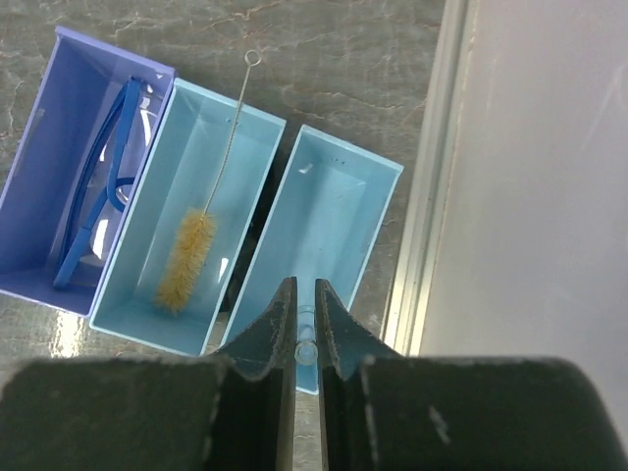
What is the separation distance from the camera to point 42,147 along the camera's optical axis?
0.820 ft

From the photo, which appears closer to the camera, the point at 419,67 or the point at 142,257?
the point at 142,257

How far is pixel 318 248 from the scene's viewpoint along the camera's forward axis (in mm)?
328

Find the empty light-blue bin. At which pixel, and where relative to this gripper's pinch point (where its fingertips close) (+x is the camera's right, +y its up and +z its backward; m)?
(334,226), offset (0.021, 0.029, -0.180)

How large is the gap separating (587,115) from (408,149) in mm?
143

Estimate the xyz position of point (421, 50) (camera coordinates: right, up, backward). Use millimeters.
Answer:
(96, 164, -336)

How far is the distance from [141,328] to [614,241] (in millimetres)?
280

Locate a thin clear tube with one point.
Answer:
[306,347]

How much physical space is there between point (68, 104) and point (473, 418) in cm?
31.0

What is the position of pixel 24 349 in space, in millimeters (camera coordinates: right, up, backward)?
(-231, -91, -304)

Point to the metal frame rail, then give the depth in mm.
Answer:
(427, 196), 353 mm

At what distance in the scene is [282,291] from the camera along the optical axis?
12.8 cm

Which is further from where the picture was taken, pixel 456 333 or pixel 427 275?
pixel 427 275

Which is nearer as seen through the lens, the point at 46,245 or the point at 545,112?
the point at 545,112

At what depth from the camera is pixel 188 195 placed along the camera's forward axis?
0.311 meters

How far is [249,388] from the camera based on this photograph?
1.68 inches

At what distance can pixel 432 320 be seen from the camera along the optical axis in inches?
13.52

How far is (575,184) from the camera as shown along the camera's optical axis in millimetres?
214

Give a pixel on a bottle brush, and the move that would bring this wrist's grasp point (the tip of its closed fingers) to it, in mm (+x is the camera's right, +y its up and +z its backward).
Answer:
(191,255), offset (-86, 7, -131)

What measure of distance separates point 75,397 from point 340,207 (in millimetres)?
303

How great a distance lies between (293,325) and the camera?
9.9 centimetres
